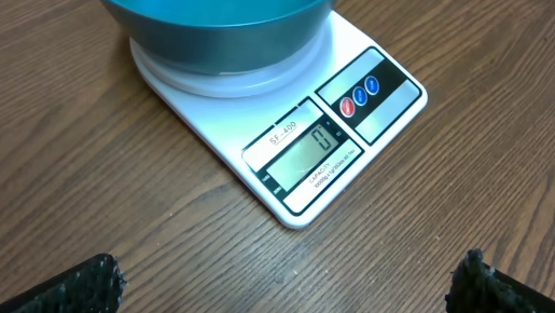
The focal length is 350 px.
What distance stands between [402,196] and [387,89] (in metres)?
0.080

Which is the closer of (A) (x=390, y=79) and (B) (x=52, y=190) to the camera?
(B) (x=52, y=190)

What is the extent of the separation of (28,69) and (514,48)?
0.411 meters

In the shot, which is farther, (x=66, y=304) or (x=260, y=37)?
(x=260, y=37)

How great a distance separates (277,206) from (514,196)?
0.174 m

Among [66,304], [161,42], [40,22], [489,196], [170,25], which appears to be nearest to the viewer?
[66,304]

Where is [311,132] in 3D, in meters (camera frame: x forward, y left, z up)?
(0.237, -0.024, 0.016)

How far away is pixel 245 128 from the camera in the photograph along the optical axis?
0.763ft

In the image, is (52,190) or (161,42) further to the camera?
(52,190)

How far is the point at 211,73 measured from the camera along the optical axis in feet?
0.726

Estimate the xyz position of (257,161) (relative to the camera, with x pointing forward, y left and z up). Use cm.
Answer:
(22.5, 1.3, -0.3)

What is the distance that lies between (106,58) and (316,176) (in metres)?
0.192

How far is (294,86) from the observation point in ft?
0.813

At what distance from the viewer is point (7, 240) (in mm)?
218

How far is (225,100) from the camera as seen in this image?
0.240 meters

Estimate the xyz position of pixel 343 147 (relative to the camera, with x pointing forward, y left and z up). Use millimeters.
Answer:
(237, -45, 6)

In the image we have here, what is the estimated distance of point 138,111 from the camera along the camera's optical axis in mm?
260

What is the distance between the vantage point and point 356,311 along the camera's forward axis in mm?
208

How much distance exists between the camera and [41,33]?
28.8 centimetres

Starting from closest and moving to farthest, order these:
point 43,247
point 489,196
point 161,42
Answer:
point 161,42 < point 43,247 < point 489,196

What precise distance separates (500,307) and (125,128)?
24.4cm

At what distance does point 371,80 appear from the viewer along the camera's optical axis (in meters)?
0.258

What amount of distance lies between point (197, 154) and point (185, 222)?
48 mm
